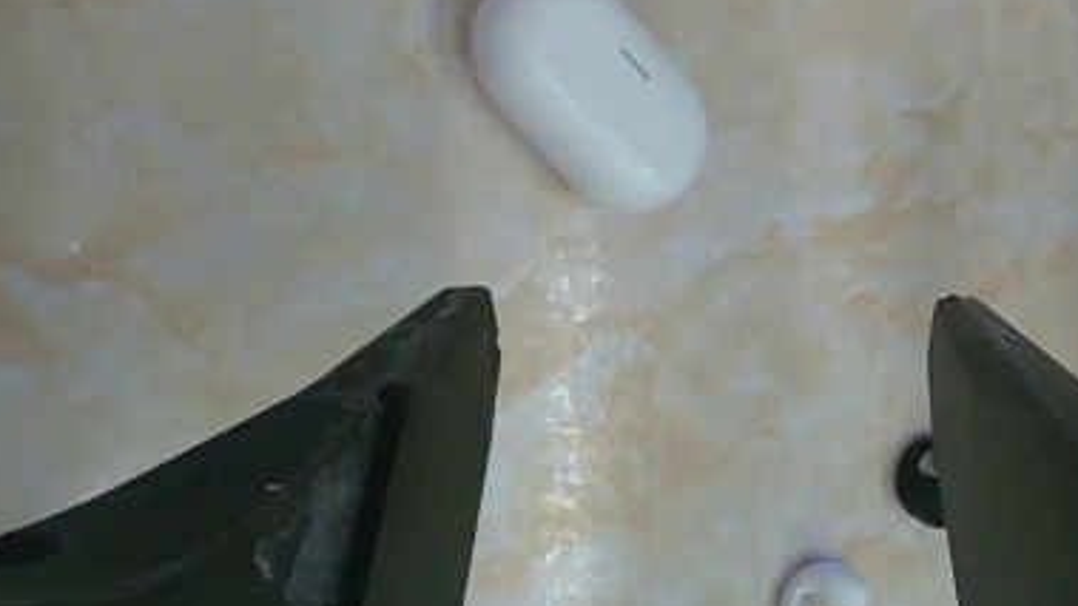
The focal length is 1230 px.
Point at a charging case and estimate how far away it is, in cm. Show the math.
Location: (587, 83)
Opposite edges: (531, 140), (646, 35)
Apparent size = sqrt((646 - 531)^2 + (140 - 35)^2) = 156 px
Real size ≈ 3.7 cm
Depth = focal length * real size / apparent size = 1230 * 3.7 / 156 = 29.2 cm
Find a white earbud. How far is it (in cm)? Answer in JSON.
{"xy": [820, 601], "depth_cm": 33.7}
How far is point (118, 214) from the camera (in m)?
0.26
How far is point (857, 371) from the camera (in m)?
0.35
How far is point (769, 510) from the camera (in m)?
0.34
